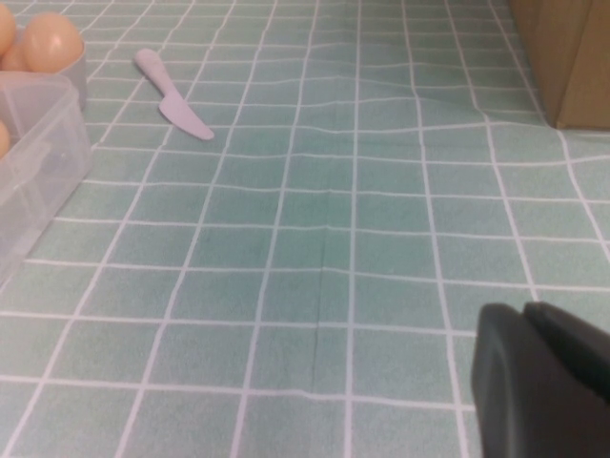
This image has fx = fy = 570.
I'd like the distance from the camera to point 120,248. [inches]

Point 120,248 sits about 13.5 inches away.

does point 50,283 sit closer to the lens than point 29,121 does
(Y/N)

Y

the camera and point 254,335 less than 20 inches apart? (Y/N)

Y

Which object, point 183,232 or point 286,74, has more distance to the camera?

Point 286,74 is the more distant one.

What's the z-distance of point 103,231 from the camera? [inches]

That's 14.0 inches.

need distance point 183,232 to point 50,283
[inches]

Roughly 3.1 inches.

